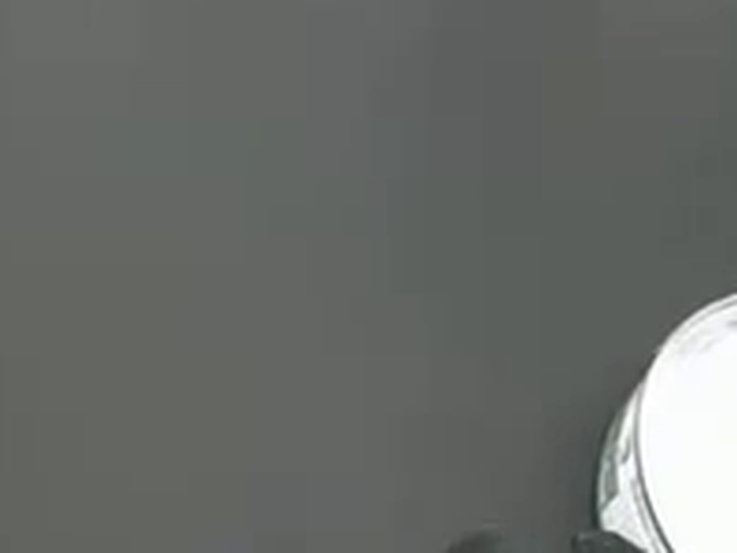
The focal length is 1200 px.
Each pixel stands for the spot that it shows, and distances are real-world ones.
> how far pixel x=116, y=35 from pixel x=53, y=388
10.1 centimeters
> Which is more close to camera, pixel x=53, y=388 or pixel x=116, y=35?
pixel x=53, y=388
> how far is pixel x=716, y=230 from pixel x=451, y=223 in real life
7.1 centimeters
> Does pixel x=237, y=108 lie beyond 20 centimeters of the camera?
yep
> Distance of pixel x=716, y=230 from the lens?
30.8 centimeters
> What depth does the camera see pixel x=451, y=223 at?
29.6 centimeters
